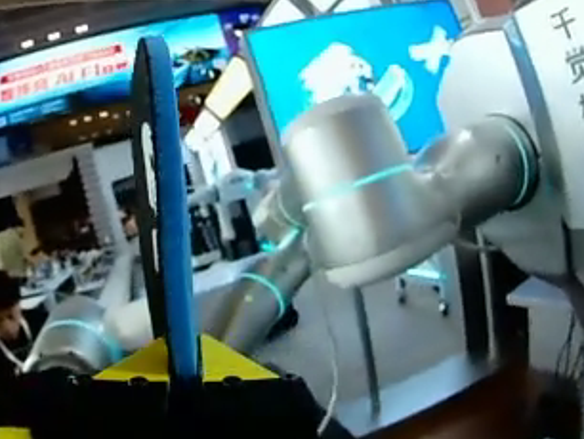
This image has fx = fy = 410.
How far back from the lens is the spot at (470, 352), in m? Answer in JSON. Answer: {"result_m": 2.02}
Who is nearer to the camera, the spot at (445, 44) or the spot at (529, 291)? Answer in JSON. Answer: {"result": "spot at (529, 291)"}
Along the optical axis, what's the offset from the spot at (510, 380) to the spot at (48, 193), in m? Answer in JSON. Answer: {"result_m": 3.72}
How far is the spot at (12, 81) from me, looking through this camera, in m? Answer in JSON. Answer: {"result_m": 4.96}
